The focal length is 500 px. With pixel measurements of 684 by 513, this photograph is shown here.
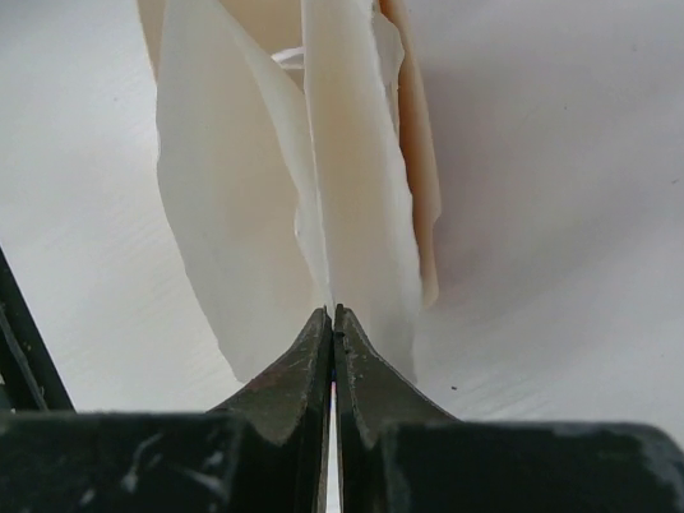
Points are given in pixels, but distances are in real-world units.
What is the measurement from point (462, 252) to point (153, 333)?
15.4 cm

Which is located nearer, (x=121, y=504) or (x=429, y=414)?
(x=121, y=504)

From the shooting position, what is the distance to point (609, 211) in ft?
0.697

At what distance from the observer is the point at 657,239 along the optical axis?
0.684 ft

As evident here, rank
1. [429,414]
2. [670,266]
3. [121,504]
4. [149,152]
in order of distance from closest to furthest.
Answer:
[121,504] < [429,414] < [670,266] < [149,152]

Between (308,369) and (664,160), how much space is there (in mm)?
194

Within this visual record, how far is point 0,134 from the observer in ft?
0.880

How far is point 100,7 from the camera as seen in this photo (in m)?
0.260

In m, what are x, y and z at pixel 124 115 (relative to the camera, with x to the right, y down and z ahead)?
(-0.111, -0.072, 0.255)

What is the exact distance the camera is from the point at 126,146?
25.4 cm

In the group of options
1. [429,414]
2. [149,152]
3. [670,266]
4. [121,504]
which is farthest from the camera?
[149,152]

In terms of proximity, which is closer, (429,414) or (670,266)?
(429,414)

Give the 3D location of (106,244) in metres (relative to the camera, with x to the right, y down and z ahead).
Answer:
(-0.120, -0.006, 0.254)

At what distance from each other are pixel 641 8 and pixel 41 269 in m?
0.314

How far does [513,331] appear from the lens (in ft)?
0.713

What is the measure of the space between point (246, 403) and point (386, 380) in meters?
0.026

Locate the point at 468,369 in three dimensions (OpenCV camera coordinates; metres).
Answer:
(0.056, 0.050, 0.220)

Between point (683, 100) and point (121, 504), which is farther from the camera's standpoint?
point (683, 100)

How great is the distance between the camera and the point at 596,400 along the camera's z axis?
21.0cm

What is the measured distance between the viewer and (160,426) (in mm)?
33

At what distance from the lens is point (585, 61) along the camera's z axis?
21.7cm

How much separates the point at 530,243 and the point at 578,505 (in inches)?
7.88

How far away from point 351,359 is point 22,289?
0.234m
